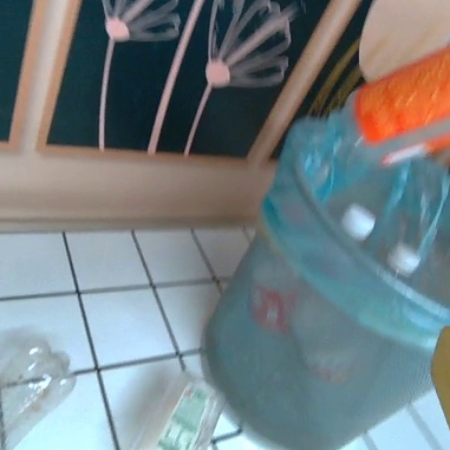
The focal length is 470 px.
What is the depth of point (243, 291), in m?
0.475
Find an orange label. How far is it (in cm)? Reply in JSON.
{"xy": [441, 86], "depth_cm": 27.0}
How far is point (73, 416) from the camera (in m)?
0.452
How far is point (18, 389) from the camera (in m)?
0.452
